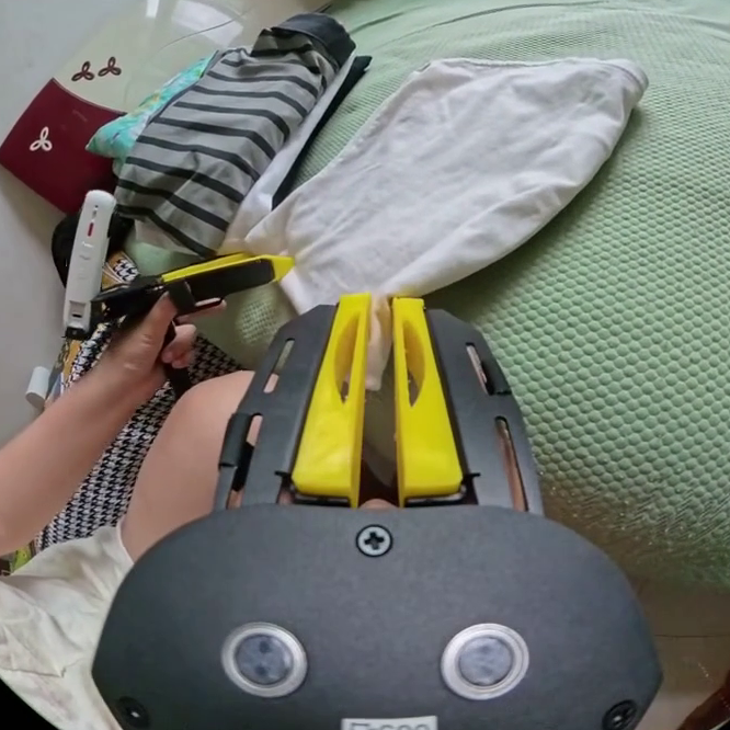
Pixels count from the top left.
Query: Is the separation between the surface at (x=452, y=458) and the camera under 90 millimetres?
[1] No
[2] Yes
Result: [2]
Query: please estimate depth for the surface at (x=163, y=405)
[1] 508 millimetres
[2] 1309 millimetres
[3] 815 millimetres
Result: [3]
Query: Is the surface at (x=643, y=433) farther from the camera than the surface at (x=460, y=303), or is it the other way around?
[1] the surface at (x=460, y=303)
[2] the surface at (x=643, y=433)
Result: [1]
